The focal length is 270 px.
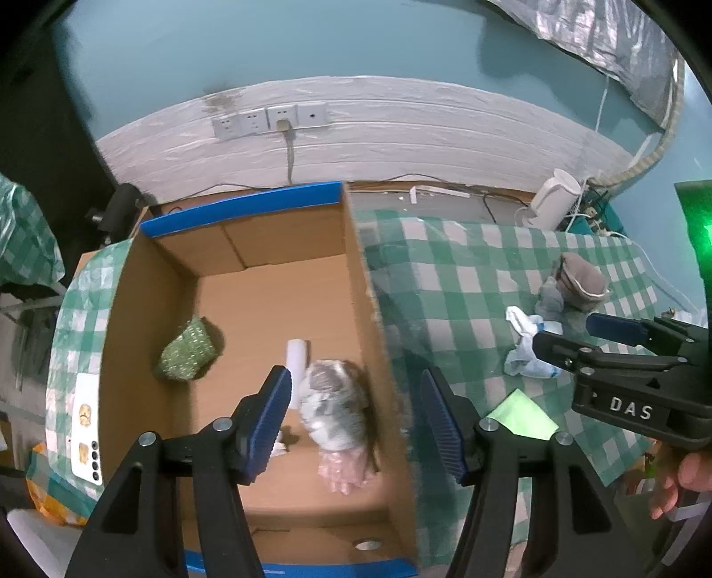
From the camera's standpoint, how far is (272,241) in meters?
0.285

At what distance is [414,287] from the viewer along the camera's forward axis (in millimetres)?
291

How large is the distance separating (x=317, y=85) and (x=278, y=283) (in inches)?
23.64

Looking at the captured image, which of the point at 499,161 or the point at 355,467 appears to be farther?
the point at 499,161

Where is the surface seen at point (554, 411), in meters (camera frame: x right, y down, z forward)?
(0.245, 0.137, 0.248)

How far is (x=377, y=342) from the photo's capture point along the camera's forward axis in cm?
17.2

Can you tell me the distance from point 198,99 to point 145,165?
34.2 centimetres

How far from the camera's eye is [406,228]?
328mm

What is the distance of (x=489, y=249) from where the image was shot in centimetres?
33.1

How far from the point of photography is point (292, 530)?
0.183 m

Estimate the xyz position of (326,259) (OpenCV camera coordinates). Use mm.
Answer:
(-33, -48, 324)

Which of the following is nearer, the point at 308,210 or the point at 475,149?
the point at 308,210

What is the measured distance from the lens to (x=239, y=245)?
0.921 ft

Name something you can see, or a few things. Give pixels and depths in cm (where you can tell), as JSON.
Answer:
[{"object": "white roll", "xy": [296, 356], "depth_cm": 25.9}, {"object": "cardboard box", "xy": [356, 284]}, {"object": "green scrubber", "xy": [189, 351], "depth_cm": 23.9}]

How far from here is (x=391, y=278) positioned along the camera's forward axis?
301 mm

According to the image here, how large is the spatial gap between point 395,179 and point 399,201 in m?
0.082

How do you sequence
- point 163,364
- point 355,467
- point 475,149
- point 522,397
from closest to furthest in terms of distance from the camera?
point 355,467
point 163,364
point 522,397
point 475,149

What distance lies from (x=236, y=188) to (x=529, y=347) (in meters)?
0.970
